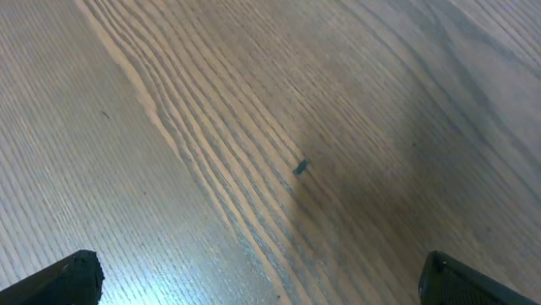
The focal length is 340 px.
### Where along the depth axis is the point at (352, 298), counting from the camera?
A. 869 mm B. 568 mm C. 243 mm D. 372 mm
C

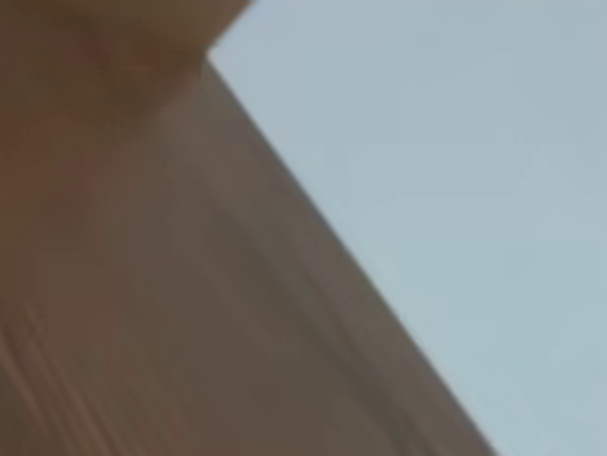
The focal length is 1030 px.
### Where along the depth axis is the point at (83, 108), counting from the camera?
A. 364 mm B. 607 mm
B

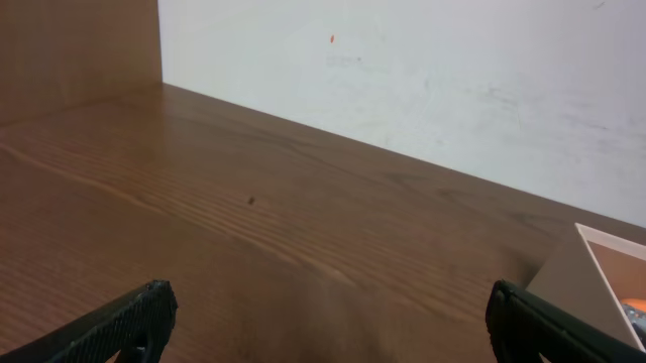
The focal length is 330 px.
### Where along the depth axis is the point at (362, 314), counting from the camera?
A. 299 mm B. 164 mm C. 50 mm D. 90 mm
A

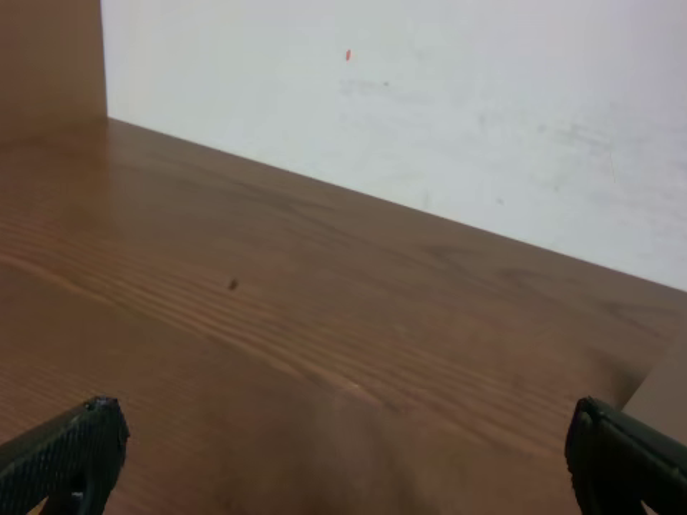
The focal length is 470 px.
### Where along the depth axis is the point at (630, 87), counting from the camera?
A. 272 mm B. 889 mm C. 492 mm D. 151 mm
C

